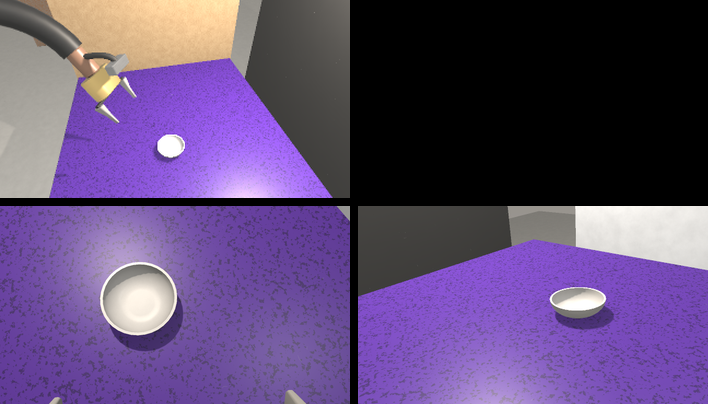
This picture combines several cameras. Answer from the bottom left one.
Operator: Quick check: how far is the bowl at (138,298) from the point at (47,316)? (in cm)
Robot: They're about 11.1 centimetres apart.
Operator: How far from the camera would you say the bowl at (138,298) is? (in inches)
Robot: About 12.9 inches.
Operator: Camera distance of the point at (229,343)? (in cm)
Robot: About 31.7 centimetres.
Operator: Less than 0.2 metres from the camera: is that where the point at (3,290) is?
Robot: no
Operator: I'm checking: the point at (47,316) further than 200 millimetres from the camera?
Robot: yes
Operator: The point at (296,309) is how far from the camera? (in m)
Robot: That's 0.329 metres.
